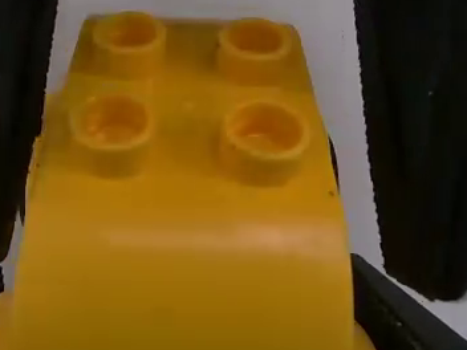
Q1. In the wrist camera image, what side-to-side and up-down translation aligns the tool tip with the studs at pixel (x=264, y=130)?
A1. Needs 1.1cm to the right and 4.4cm up to point at the studs at pixel (x=264, y=130).

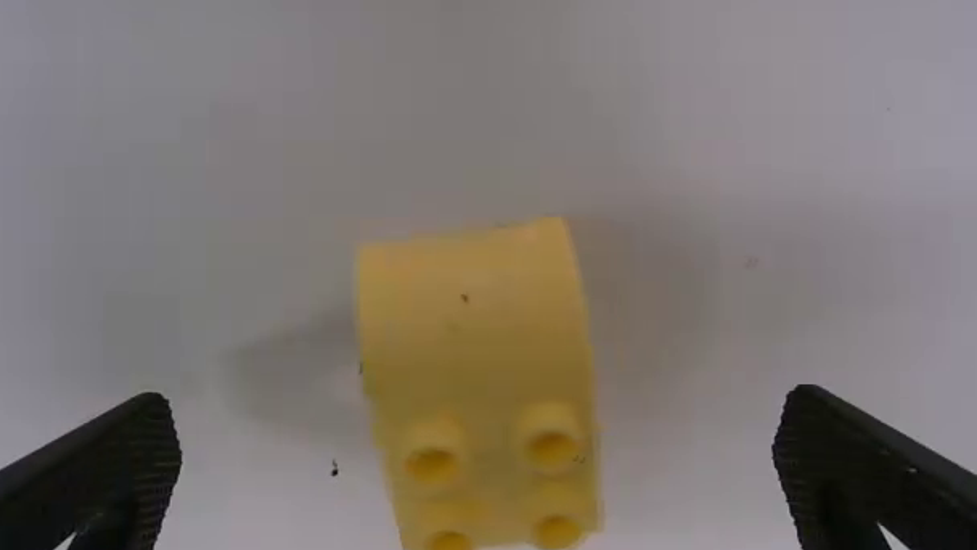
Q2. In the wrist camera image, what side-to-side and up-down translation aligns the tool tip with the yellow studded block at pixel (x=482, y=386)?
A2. Needs 0.0cm to the right and 1.2cm up to point at the yellow studded block at pixel (x=482, y=386).

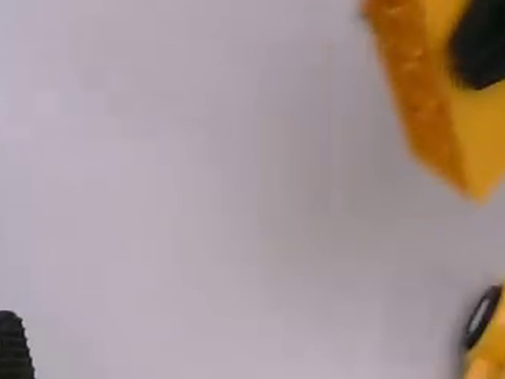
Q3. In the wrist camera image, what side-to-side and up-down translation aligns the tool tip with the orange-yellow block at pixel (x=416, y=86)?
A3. Needs 2.2cm to the right and 1.6cm up to point at the orange-yellow block at pixel (x=416, y=86).

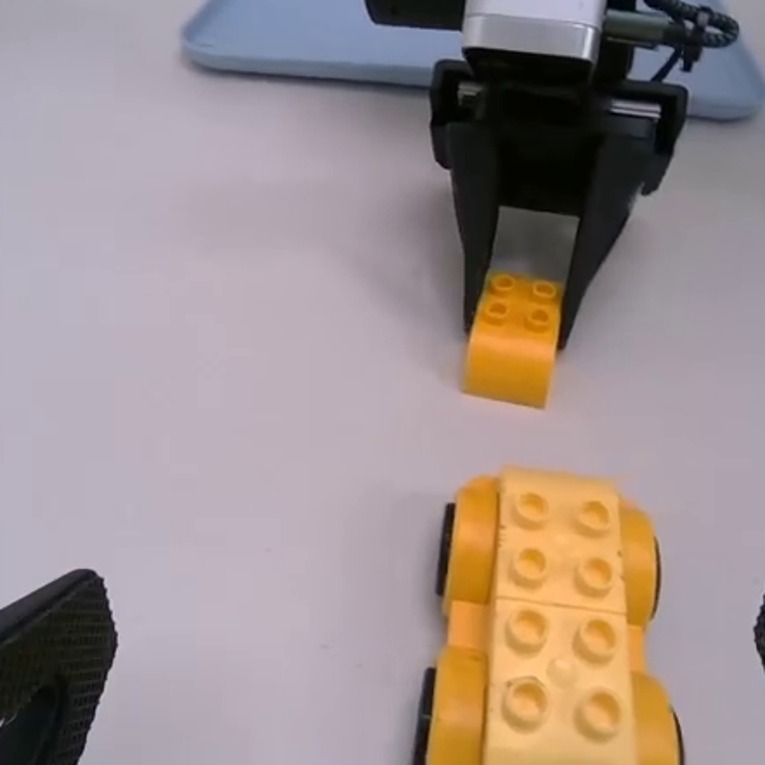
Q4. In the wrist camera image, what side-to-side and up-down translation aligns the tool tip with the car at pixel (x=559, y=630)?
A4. Needs 2.9cm to the right and 5.4cm down to point at the car at pixel (x=559, y=630).

